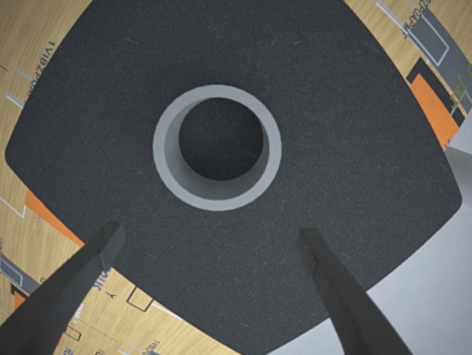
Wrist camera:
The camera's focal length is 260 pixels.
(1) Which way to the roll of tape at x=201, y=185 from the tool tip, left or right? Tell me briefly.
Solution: Should be left.
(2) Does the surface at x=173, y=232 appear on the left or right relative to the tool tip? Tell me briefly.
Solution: left
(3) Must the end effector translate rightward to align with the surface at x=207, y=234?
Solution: No
